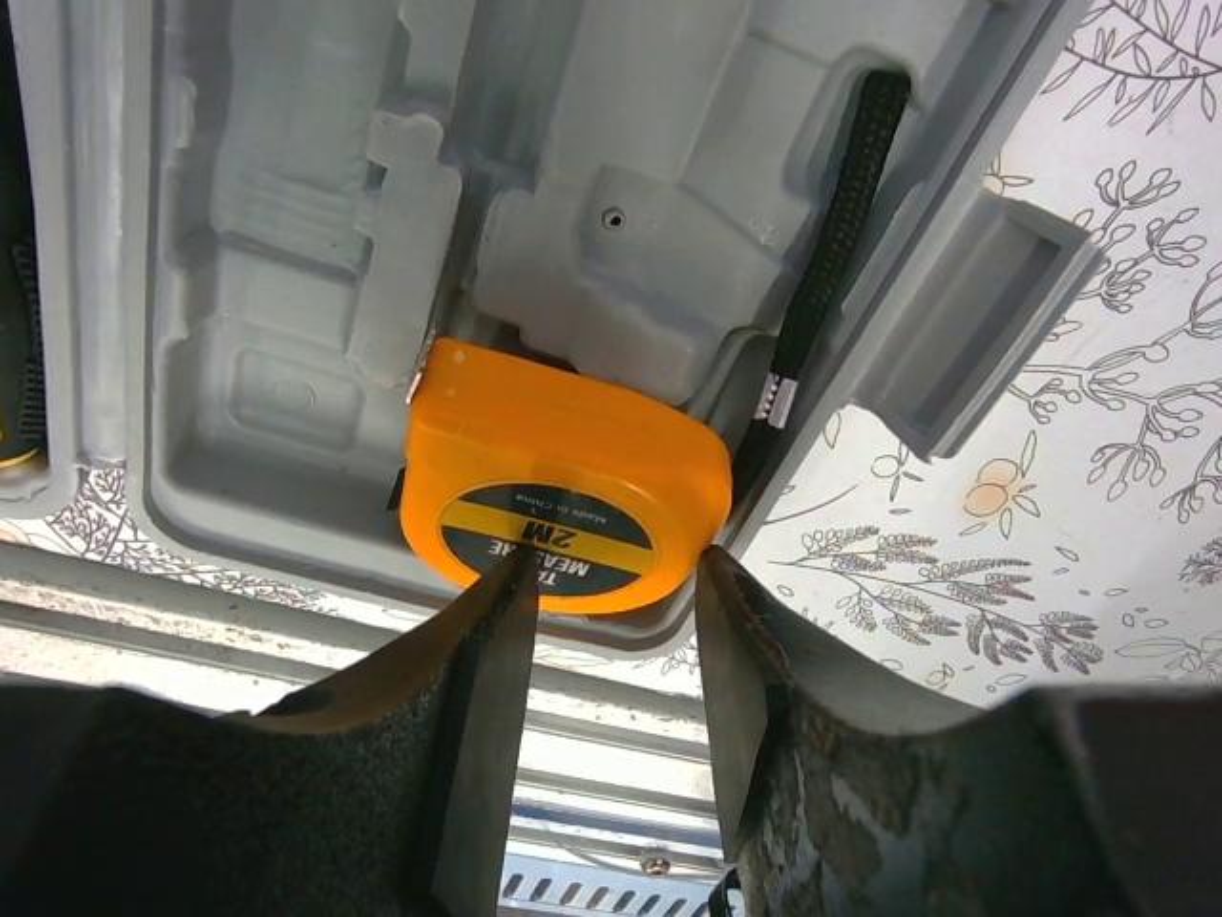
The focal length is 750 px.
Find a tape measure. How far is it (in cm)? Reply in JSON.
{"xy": [562, 463], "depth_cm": 12.6}
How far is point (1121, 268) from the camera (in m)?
0.149
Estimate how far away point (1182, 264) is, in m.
0.149
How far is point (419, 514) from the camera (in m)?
0.141
